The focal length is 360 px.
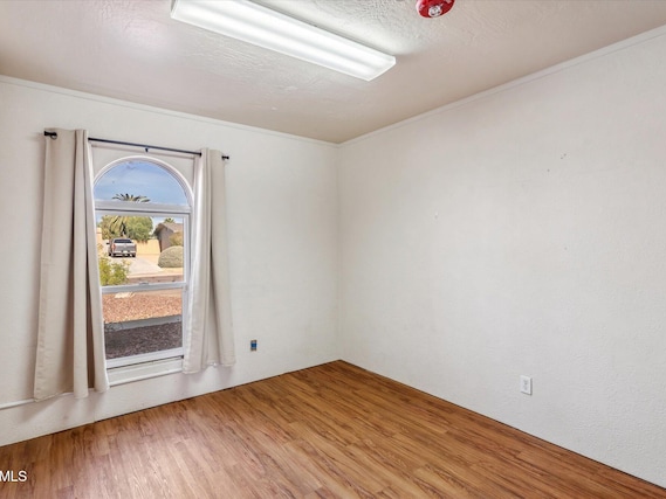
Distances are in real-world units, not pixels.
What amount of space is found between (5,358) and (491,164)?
12.5 ft

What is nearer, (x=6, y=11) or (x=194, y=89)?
(x=6, y=11)

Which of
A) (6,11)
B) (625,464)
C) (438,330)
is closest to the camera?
(6,11)

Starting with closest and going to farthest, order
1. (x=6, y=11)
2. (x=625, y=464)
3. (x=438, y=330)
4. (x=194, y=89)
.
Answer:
(x=6, y=11) < (x=625, y=464) < (x=194, y=89) < (x=438, y=330)

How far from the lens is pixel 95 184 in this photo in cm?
280

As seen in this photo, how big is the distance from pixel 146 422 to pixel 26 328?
1110 mm

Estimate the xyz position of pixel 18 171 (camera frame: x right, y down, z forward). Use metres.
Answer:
(-2.22, -0.55, 2.43)

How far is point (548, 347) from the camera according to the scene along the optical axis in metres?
2.54

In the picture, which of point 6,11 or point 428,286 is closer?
point 6,11

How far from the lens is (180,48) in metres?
2.10

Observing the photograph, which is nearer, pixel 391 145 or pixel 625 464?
pixel 625 464

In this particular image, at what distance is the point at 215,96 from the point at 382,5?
1555 mm

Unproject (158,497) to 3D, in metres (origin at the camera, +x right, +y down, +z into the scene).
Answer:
(-0.96, 1.37, 1.94)

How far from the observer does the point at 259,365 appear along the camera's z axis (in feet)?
12.0

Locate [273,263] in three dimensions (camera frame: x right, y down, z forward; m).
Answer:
(-0.64, 0.15, 3.77)

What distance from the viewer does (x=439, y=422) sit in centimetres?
280

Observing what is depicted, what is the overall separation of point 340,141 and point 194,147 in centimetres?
169

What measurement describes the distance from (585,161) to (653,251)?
0.66 m

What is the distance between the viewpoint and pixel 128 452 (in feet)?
7.67

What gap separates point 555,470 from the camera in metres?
2.23

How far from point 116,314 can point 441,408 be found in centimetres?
284

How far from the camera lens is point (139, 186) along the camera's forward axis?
3.04 metres

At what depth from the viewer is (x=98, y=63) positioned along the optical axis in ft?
7.40
